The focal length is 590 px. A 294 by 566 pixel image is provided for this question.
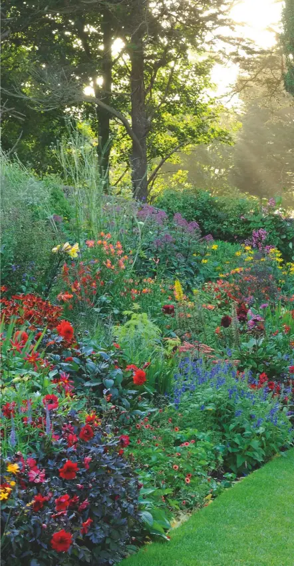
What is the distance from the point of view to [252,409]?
4387 millimetres

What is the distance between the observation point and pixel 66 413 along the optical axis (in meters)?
3.16

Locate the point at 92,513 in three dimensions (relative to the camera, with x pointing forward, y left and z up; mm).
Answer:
(2684, 245, -1038)

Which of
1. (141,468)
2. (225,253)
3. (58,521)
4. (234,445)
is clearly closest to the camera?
(58,521)

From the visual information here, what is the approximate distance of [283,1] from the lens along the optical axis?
17.8 meters

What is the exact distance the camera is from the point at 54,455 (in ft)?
9.07

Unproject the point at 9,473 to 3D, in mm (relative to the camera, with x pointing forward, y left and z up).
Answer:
(2500, 578, -802)

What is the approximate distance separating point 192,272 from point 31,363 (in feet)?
18.4

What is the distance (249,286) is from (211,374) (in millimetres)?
3282

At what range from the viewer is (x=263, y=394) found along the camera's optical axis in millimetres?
4680

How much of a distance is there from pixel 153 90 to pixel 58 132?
13.0 feet

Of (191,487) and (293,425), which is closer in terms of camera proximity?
(191,487)

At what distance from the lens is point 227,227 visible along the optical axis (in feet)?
42.8

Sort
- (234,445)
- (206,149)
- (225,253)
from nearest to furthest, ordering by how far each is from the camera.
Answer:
(234,445), (225,253), (206,149)

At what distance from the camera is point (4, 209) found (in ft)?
25.2

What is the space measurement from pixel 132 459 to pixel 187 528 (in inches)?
18.5

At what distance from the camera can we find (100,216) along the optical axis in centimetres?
805

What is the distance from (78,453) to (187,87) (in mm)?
18814

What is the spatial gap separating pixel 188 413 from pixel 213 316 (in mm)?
2579

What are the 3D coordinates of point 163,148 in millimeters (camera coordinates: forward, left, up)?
(21375, -610, 4821)

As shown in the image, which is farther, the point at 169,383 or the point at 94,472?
the point at 169,383

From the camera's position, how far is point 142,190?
15945mm

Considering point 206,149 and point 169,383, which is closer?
point 169,383
